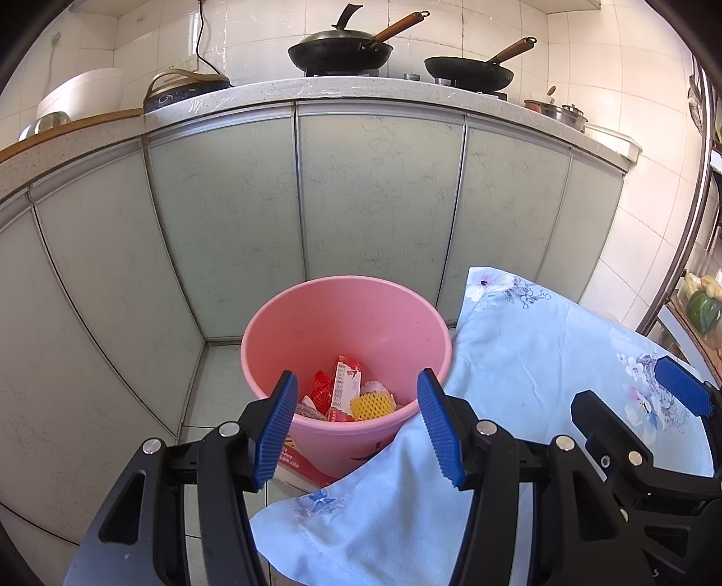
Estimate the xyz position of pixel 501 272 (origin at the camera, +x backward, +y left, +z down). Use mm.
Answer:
(-387, -219, -51)

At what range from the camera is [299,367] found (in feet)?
1.321

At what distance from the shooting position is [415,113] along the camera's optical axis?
1.660ft

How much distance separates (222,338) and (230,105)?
2.315 feet

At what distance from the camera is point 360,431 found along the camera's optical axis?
0.207m

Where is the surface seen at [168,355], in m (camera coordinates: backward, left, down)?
(-0.605, 0.506, 0.133)

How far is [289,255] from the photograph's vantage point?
2.285 feet

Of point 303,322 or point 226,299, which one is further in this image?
point 226,299

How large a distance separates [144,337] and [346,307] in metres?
0.496

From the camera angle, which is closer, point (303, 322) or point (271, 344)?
point (271, 344)

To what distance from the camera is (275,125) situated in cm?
48.7

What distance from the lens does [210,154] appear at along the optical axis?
49.7 centimetres

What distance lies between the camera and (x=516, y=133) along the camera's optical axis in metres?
0.537

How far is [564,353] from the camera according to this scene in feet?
0.919

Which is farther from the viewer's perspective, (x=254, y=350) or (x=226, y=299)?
(x=226, y=299)

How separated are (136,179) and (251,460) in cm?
68.8

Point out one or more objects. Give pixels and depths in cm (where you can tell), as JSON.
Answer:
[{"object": "pink bucket", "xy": [396, 316], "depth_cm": 37.4}, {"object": "red-and-white carton", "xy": [345, 387], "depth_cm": 39.2}, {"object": "yellow foam net", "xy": [372, 405]}, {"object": "red packet", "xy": [297, 464], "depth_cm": 38.4}]

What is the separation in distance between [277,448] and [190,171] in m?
0.671
